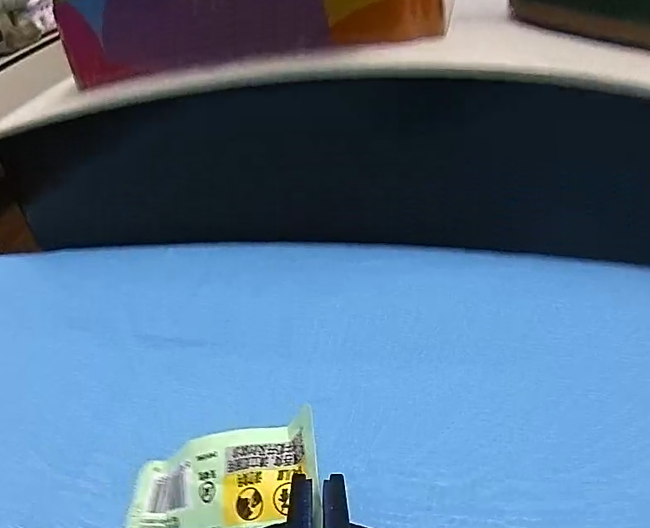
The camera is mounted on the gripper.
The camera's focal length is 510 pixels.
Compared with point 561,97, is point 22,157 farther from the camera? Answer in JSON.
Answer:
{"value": true}
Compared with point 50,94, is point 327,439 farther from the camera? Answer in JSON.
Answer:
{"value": false}
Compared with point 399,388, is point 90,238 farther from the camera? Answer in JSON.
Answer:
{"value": true}
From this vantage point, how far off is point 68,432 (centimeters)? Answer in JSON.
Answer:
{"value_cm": 20.3}
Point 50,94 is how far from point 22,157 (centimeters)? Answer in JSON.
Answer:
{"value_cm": 7.0}
